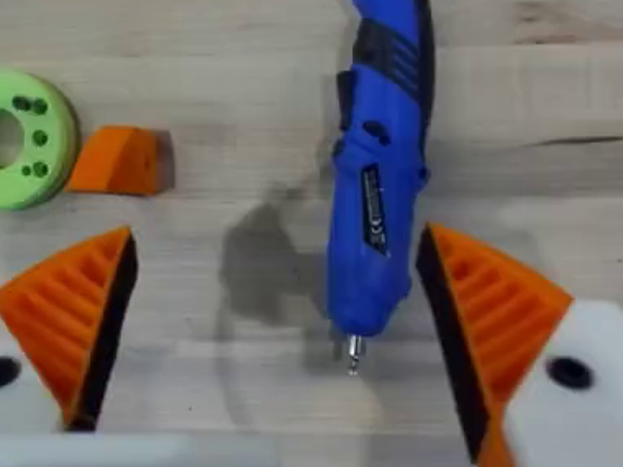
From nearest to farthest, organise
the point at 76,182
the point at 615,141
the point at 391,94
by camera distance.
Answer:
the point at 76,182
the point at 391,94
the point at 615,141

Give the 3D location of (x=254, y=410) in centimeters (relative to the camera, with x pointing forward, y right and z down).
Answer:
(38.0, -3.6, 11.1)

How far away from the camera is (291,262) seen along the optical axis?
0.375 m

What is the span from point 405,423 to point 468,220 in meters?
0.131

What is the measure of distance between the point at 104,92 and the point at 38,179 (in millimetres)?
69

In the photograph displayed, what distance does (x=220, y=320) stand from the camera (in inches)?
14.86

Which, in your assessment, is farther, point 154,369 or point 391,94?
point 154,369

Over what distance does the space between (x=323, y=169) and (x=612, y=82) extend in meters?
0.178

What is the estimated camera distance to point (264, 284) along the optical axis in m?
0.376

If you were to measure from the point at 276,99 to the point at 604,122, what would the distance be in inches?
7.72

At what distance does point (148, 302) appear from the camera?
14.87 inches

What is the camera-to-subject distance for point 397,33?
33.1 centimetres

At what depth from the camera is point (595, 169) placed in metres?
0.369

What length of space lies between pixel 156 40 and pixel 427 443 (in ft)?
0.994

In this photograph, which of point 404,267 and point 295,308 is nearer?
point 404,267

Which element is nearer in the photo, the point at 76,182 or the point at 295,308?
the point at 76,182

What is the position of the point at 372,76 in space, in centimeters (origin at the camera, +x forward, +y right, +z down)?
(33.3, 3.4, -8.8)

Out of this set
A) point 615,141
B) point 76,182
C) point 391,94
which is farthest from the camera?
point 615,141

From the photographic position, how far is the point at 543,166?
14.54 inches

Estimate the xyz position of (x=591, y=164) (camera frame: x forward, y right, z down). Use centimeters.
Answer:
(36.9, 16.6, -4.1)

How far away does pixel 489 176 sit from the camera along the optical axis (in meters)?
0.370

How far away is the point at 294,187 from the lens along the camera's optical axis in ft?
1.222

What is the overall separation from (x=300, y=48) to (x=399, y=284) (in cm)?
15.7
